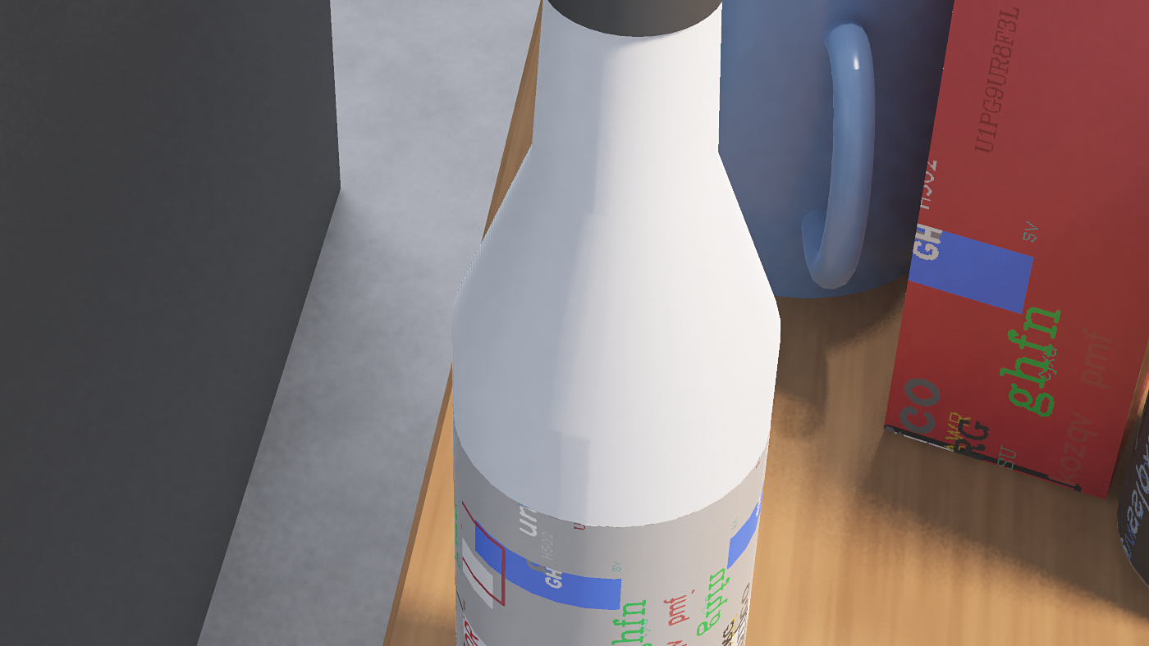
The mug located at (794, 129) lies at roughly sixty-one centimetres from the camera.
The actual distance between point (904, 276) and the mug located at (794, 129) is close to seven centimetres.
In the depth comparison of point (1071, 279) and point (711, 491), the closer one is point (711, 491).
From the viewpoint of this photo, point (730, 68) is sixty centimetres away.
